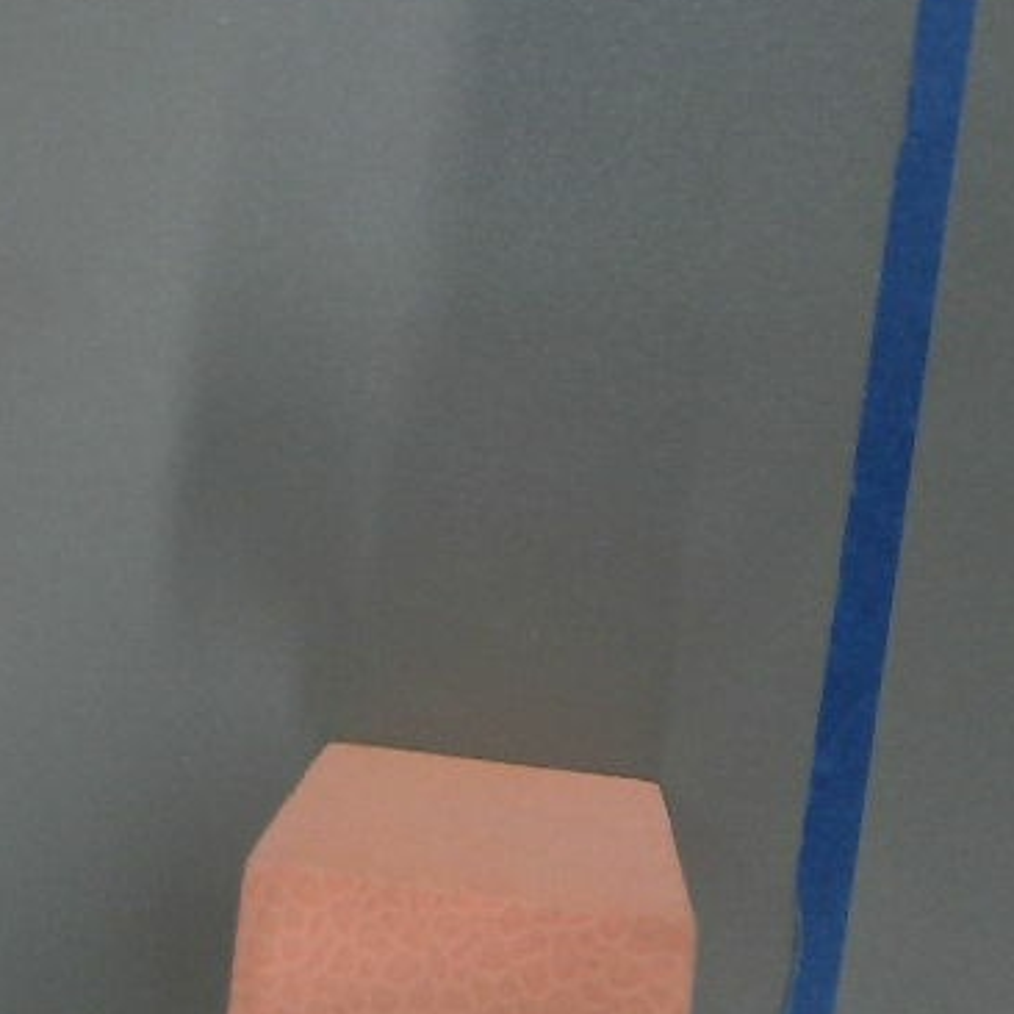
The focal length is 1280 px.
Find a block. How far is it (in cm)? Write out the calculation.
Location: (444, 912)
Edges: (242, 904), (688, 904)
Size in pixels = 688 - 242 = 446 px
True size ≈ 6.0 cm
Distance = focal length · true size / size in pixels = 1280 · 6.0 / 446 = 17.2 cm
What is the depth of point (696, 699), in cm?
23.2
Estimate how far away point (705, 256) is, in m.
0.234
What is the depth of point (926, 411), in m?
0.231
